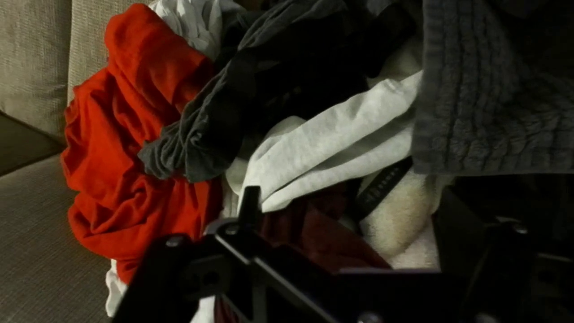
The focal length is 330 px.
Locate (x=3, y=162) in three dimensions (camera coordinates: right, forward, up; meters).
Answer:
(-0.590, 0.680, 0.000)

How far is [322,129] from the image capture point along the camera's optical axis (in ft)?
0.830

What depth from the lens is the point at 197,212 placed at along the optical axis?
37.9 cm

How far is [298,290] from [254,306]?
25 mm

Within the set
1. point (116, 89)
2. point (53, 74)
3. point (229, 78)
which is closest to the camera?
point (229, 78)

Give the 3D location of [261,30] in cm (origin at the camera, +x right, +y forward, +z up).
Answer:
(-2.7, 32.1, 12.9)

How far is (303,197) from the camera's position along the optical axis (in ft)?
0.844

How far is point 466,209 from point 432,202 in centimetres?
12.7

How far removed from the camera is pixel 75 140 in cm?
50.6

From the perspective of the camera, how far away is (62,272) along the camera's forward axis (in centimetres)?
48.7

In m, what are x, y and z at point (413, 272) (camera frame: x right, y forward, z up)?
(0.036, 0.096, -0.032)

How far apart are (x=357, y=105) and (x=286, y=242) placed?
4.74 inches

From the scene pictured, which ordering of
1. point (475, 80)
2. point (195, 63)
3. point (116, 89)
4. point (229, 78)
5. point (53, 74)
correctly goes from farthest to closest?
1. point (53, 74)
2. point (116, 89)
3. point (195, 63)
4. point (229, 78)
5. point (475, 80)

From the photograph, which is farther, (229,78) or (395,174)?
(229,78)

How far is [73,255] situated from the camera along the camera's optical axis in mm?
508

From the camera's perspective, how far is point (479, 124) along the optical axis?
0.229 metres

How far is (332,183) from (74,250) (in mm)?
471

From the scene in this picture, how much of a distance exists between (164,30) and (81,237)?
1.039 feet

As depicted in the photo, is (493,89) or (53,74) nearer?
(493,89)

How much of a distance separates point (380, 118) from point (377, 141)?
0.020 m

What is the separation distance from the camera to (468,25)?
247 mm

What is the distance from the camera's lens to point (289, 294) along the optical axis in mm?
82

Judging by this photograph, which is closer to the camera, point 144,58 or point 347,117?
point 347,117
